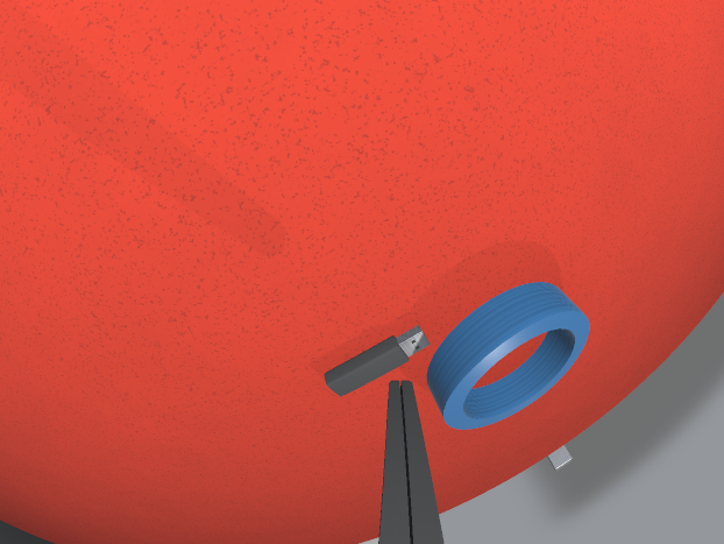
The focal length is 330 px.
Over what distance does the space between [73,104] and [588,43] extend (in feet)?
0.58

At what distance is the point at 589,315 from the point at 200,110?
250mm

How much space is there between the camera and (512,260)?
0.14m

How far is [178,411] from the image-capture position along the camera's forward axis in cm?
14.2

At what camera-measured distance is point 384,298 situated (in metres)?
0.13

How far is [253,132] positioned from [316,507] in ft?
1.14

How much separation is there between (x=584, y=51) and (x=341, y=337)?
0.16m

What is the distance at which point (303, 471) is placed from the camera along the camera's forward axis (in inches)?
8.43

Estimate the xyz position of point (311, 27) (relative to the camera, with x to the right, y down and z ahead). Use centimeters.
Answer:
(-1.4, -6.5, 7.0)

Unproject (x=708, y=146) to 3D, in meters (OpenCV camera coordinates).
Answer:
(0.262, -0.097, 0.136)

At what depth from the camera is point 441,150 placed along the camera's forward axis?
101mm

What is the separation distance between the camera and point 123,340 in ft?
0.36

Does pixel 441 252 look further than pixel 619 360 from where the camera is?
No

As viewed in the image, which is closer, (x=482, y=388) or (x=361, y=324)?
(x=361, y=324)

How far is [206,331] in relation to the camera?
0.12 meters

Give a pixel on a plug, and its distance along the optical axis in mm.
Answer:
(375, 361), 141 mm

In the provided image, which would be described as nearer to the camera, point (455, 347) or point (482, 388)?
point (455, 347)

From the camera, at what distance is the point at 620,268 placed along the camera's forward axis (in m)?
0.17
